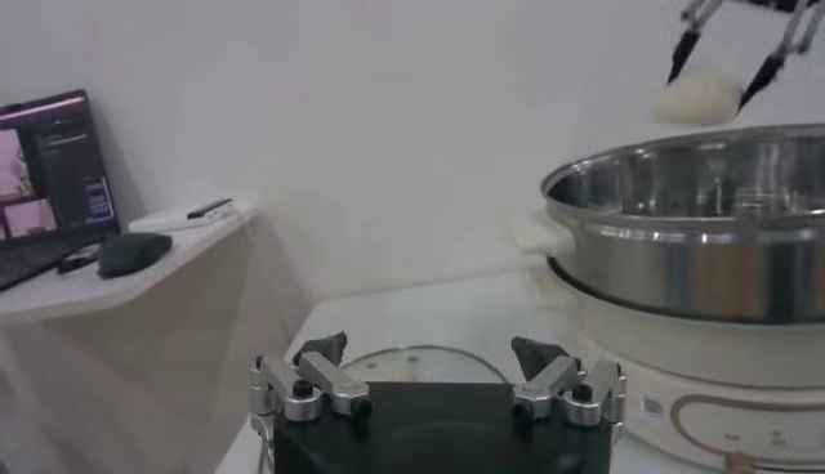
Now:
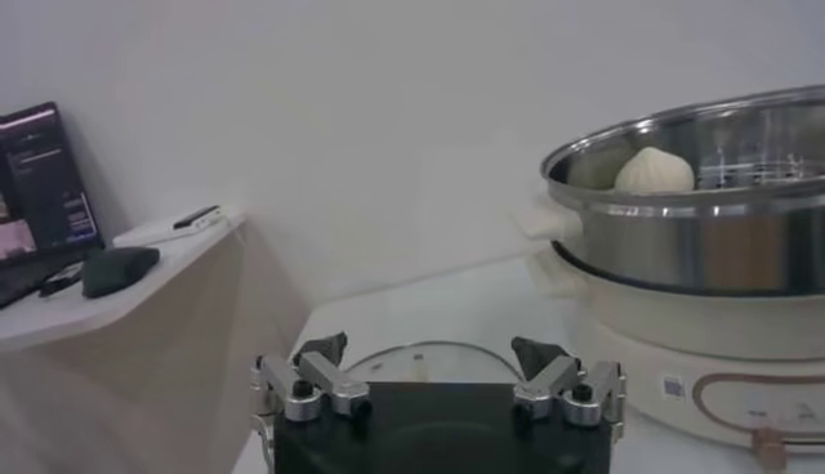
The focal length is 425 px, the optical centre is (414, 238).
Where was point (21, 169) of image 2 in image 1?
[48, 151]
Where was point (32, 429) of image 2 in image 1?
[36, 402]
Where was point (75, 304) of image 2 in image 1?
[90, 283]
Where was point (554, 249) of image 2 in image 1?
[549, 265]
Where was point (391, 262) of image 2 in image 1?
[394, 266]
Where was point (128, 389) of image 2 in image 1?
[130, 371]
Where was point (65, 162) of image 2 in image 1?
[89, 148]
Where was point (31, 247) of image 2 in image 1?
[52, 226]
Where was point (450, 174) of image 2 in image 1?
[458, 184]
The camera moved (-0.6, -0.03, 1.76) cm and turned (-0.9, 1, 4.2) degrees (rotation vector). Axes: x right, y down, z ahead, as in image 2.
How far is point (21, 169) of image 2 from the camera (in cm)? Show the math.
Same point in image 1: (48, 151)
Lens distortion: small
Corrected for the turn = (48, 151) rotated by (0.9, -1, -4.2) degrees = (28, 170)
Shift in x = 28 - 21 = 7 px, too small to triangulate
Estimated depth ≈ 70.9 cm
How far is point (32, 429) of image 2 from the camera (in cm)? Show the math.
Same point in image 1: (36, 402)
Lens distortion: small
Corrected for the turn = (36, 402) rotated by (0.9, -1, -4.2) degrees = (38, 425)
Shift in x = 38 - 32 = 6 px, too small to triangulate
Estimated depth ≈ 93.6 cm
